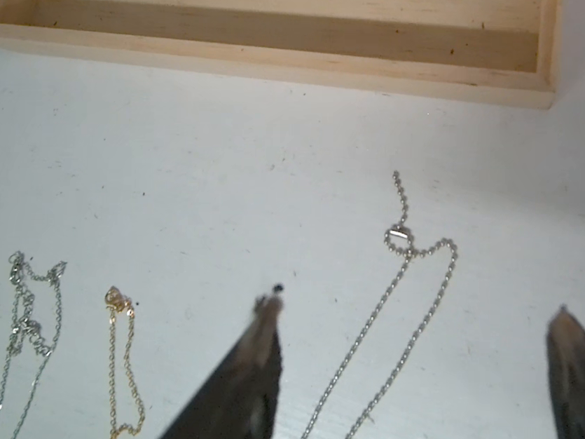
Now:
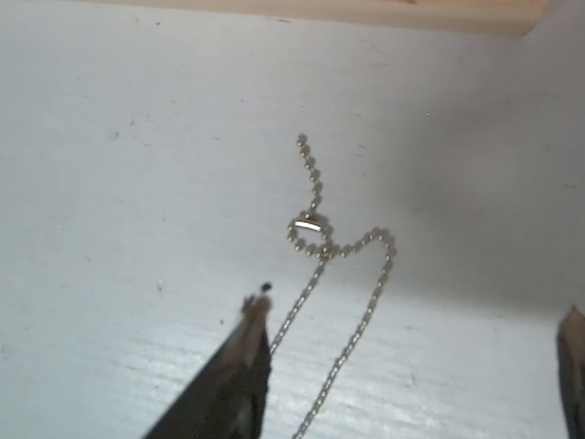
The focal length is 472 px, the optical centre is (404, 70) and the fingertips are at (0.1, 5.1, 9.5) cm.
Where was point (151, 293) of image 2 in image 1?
[288, 277]
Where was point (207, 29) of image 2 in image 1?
[335, 99]
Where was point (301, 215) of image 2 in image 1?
[393, 226]
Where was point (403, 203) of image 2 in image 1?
[463, 221]
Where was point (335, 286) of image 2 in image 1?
[415, 278]
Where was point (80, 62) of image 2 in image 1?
[251, 117]
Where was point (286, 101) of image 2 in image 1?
[386, 148]
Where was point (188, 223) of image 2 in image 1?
[316, 229]
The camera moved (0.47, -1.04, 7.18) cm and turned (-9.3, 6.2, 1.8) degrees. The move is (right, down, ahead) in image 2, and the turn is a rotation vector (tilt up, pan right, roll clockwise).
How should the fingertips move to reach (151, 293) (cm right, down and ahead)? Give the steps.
Same point in image 1: (288, 277)
Lens distortion: small
Corrected for the turn = (288, 277) rotated by (9.3, -6.2, -1.8) degrees = (246, 200)
Parallax in x = 246 − 151 = 95 px
Pixels from centre = 246 − 404 = -158 px
Depth = (focal length × move right − pixels from centre × move ahead) / parallax = (472 × 0.47 − (-158) × 7.18) / 95 = (221.84 − (-1134.44)) / 95 = 1356.28 / 95 = 14.3 cm
Right of the camera ≈ -7.7 cm
Down from the camera ≈ 6.3 cm
Offset = (right, down, depth) − fingertips = (-7.7, 6.3, 14.3) − (0.1, 5.1, 9.5) = (-7.8, 1.2, 4.8) cm
Would the fingertips close on that exact spot? no
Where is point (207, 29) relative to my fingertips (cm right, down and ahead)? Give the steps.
Same point in image 1: (335, 99)
Lens distortion: small
Corrected for the turn = (335, 99) rotated by (9.3, -6.2, -1.8) degrees = (281, 25)
Parallax in x = 281 − 207 = 74 px
Pixels from centre = 281 − 404 = -123 px
Depth = (focal length × move right − pixels from centre × move ahead) / parallax = (472 × 0.47 − (-123) × 7.18) / 74 = (221.84 − (-883.14)) / 74 = 1104.98 / 74 = 14.9 cm
Right of the camera = (x − centre x) × depth / focal length = (207 − 404) × 14.9 / 472 = -6.2 cm
Down from the camera = (y − centre y) × depth / focal length = (29 − 70) × 14.9 / 472 = -1.3 cm
Offset = (right, down, depth) − fingertips = (-6.2, -1.3, 14.9) − (0.1, 5.1, 9.5) = (-6.3, -6.4, 5.4) cm
Would the fingertips close on that exact spot? no
